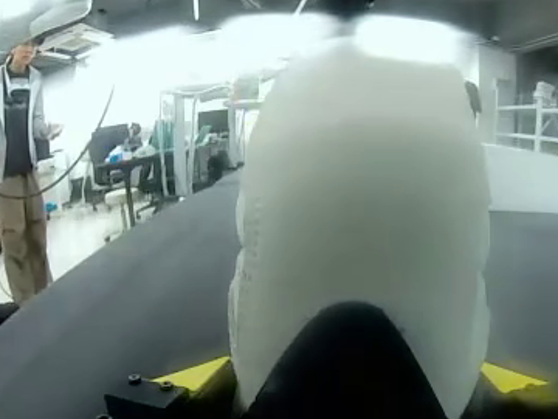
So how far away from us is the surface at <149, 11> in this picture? 3966 mm
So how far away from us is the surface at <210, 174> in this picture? 4084 mm
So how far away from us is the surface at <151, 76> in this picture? 4199 mm
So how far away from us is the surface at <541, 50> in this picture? 3402 mm
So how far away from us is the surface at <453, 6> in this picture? 3697 mm
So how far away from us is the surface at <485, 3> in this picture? 3334 mm
